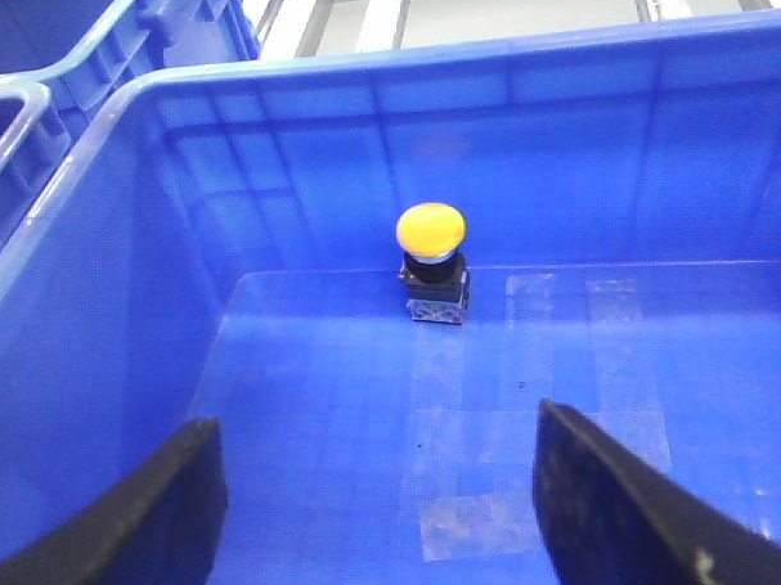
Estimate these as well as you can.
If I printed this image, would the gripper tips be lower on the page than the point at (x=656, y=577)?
No.
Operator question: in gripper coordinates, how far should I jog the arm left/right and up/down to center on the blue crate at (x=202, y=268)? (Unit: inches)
Move 4.5 inches left and 2.6 inches down.
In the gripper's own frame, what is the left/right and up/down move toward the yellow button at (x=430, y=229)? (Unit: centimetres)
Move 3.1 centimetres right and 2.4 centimetres down.
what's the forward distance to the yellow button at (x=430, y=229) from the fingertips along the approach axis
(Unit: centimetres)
Around 24.5 centimetres forward.
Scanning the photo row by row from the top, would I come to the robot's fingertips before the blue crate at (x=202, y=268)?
No.
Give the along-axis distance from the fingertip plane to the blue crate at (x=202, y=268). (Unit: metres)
0.299 metres.
